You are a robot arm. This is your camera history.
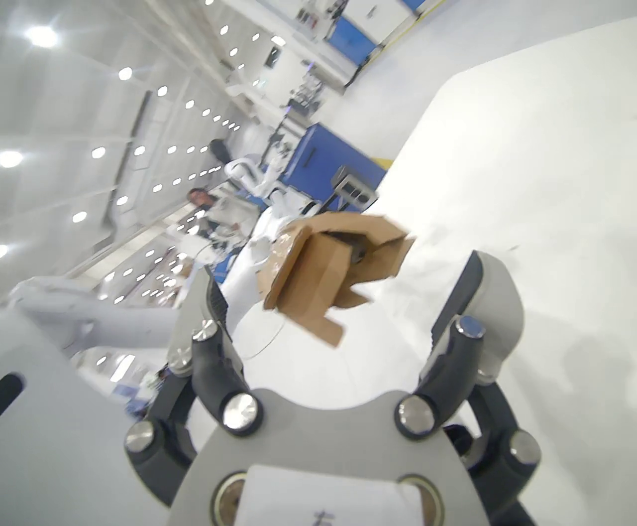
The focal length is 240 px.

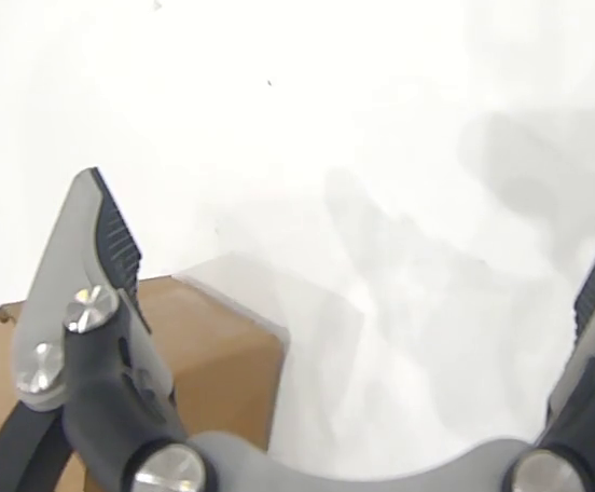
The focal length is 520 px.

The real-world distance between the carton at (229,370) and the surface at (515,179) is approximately 0.13 m.
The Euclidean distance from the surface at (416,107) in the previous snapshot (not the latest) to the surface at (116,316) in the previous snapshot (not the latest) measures 2.67 m.
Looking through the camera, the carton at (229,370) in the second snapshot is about 0.21 m away.
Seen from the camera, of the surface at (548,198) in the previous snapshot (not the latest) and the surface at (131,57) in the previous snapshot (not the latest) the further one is the surface at (131,57) in the previous snapshot (not the latest).
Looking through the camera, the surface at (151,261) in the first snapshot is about 5.37 m away.
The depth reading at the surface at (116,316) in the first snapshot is 0.42 m.
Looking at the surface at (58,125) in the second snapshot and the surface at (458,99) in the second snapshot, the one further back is the surface at (58,125) in the second snapshot.
